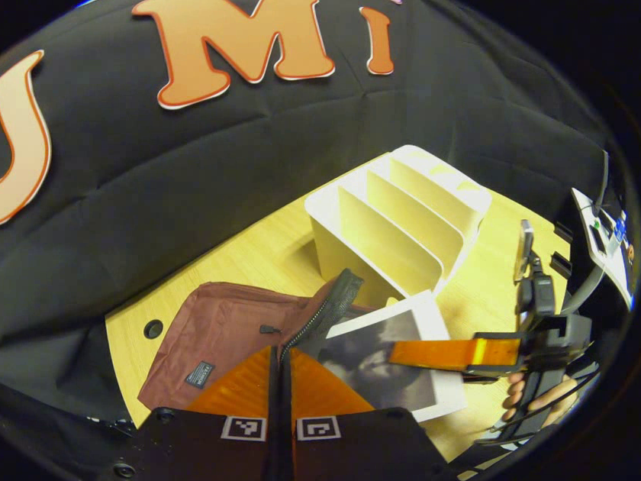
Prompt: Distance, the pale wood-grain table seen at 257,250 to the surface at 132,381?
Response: About 45.3 centimeters apart.

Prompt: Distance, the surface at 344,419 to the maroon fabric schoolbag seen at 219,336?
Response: About 31.7 centimeters apart.

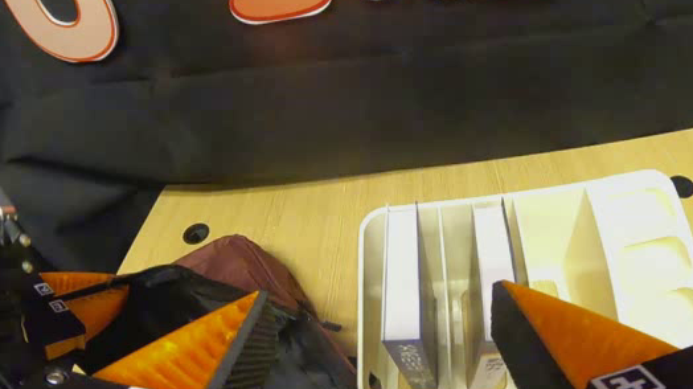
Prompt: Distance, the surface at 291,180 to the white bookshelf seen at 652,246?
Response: About 58.3 centimeters apart.

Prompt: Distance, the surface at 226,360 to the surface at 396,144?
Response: About 55.5 centimeters apart.

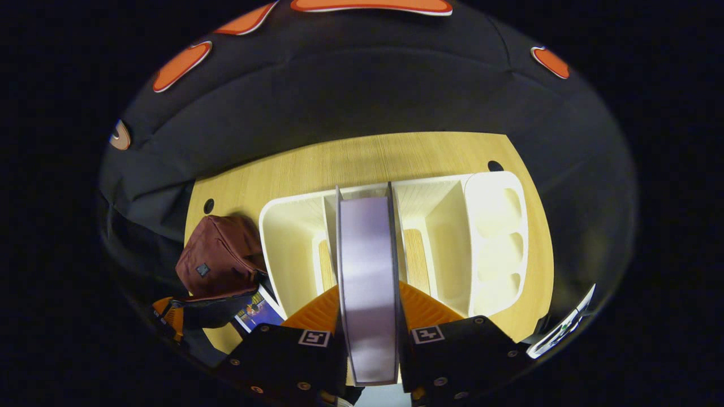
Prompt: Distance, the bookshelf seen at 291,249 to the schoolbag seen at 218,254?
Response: About 18.7 centimeters apart.

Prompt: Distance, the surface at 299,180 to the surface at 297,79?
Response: About 28.3 centimeters apart.

